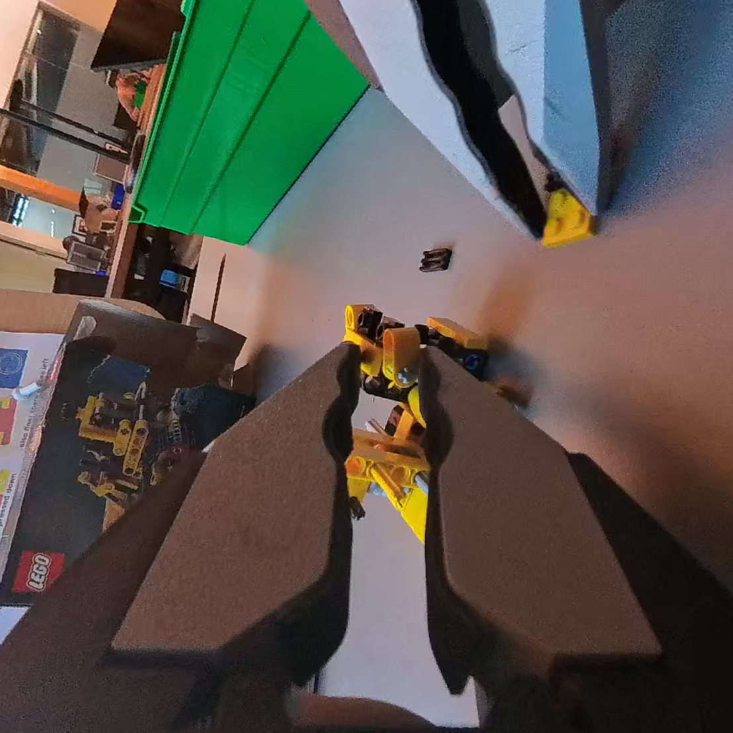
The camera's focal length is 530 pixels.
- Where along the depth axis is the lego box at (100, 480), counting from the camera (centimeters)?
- 30.7 cm
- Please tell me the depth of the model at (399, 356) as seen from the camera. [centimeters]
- 14.1 cm
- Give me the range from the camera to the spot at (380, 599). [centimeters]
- 18.9 cm
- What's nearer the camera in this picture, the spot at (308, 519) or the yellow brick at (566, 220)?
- the spot at (308, 519)
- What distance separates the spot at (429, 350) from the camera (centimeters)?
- 12.7 cm
